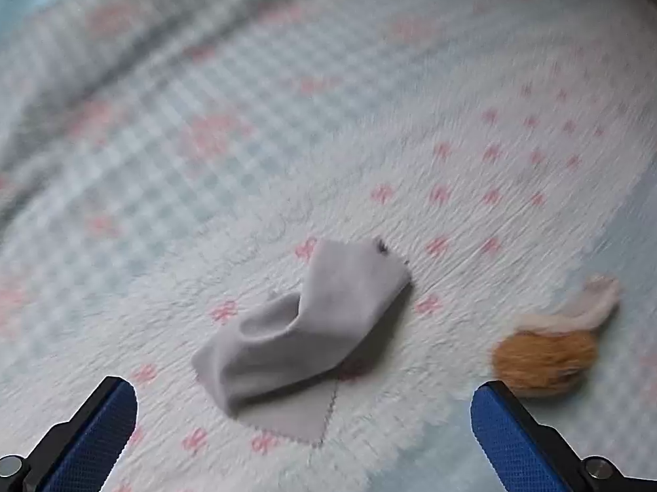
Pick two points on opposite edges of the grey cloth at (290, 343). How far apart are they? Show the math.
Real size ≈ 12.2 cm
Opposite edges: (241, 424), (354, 241)
Size in the image = √((354 − 241)² + (424 − 241)²) = 215 px
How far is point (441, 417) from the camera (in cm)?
21.2
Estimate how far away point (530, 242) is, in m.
0.248
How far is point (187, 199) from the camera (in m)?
0.256
